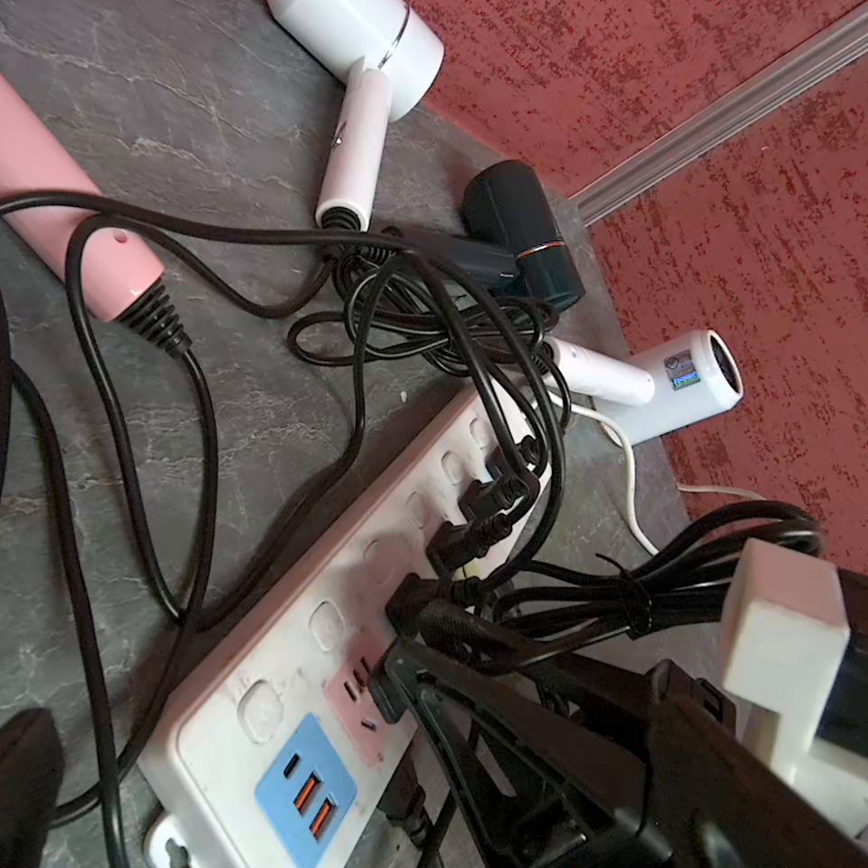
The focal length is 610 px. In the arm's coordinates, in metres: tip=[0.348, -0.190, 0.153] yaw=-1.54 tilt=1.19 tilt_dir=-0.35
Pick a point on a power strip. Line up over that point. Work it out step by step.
Power strip: pixel (267, 764)
Where the gripper would land: (34, 768)
Error right in the image ≈ 0.064 m
Error up in the image ≈ 0.002 m
Image right, in the arm's axes = (cos(yaw), sin(yaw)) = (cos(-1.54), sin(-1.54)) = (0.031, -1.000)
Image up, in the arm's axes = (-sin(yaw), cos(yaw)) = (1.000, 0.031)
Move = error right * image right + error up * image up = 0.064 * (0.031, -1.000) + 0.002 * (1.000, 0.031) = (0.004, -0.064) m
Goal = tip + move = (0.348, -0.190) + (0.004, -0.064) = (0.352, -0.254) m
Length of the move = sqrt(0.004^2 + (-0.064)^2) = 0.064 m
Already lined up (within 0.02 m)? 0.064 >= 0.02, so no
